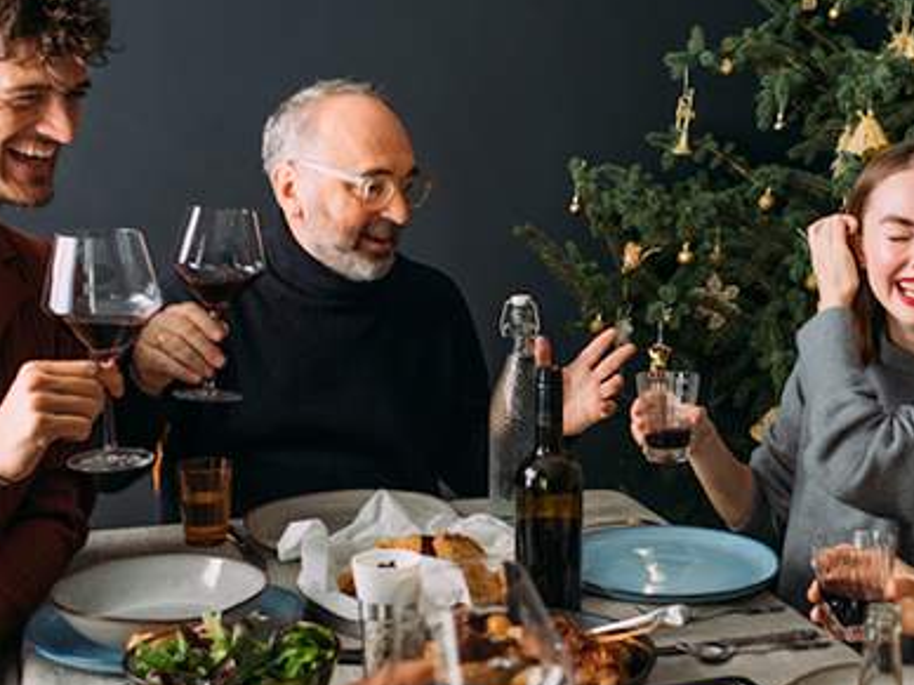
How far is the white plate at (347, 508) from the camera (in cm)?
224.4
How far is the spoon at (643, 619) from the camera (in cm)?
168.7
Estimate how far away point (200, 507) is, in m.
2.078
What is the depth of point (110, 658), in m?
1.689
